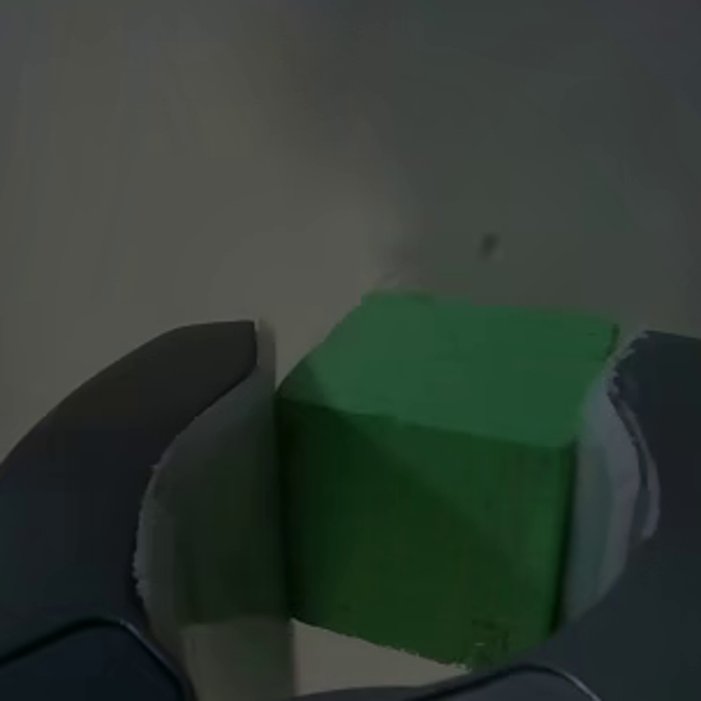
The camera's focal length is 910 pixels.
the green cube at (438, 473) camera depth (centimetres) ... 10.4
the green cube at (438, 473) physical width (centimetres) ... 3.5
